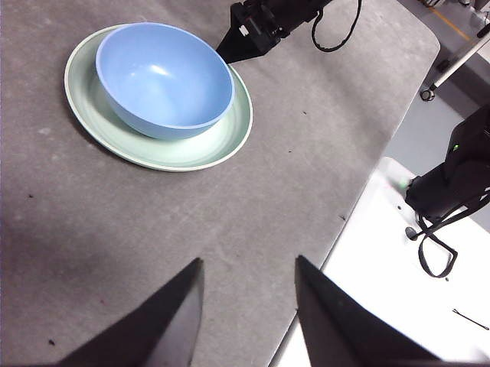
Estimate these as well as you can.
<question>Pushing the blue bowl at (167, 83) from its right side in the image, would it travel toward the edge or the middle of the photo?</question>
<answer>the edge</answer>
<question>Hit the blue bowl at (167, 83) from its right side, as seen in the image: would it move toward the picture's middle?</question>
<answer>no</answer>
